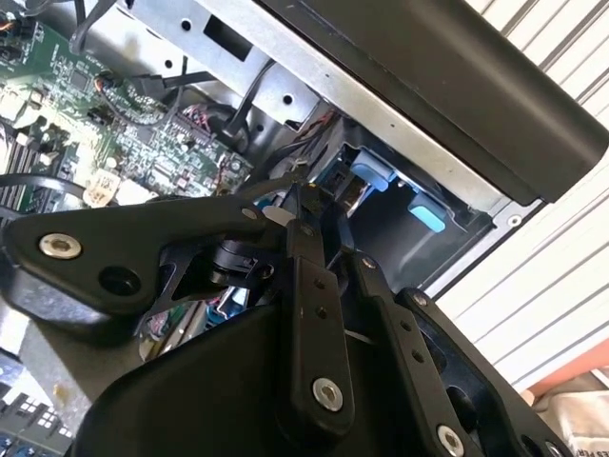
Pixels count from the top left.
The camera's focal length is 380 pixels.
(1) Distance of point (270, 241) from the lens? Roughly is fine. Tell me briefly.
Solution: I'd say 11 cm.
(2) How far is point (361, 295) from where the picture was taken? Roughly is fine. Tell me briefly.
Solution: The camera is 11 cm from point (361, 295).
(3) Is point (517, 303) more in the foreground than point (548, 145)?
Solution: no
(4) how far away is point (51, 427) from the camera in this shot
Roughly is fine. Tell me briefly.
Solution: Somewhere near 34 cm.
